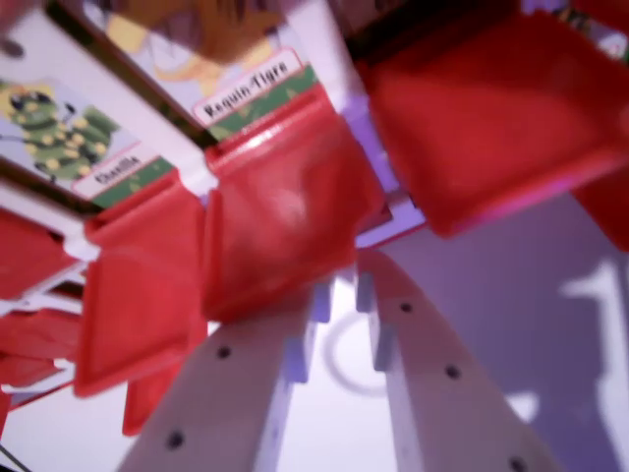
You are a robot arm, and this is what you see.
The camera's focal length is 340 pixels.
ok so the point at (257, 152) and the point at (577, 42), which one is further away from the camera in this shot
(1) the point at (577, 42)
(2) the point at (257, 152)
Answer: 2
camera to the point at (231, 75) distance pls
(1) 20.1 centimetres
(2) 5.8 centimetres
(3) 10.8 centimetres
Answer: 2
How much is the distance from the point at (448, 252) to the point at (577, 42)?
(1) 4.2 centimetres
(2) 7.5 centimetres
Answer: 2
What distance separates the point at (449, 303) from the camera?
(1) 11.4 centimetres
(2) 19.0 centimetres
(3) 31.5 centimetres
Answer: 1
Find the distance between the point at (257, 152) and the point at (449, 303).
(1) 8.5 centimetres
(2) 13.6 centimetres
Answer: 1
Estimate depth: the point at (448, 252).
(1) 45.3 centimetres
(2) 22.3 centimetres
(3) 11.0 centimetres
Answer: 3
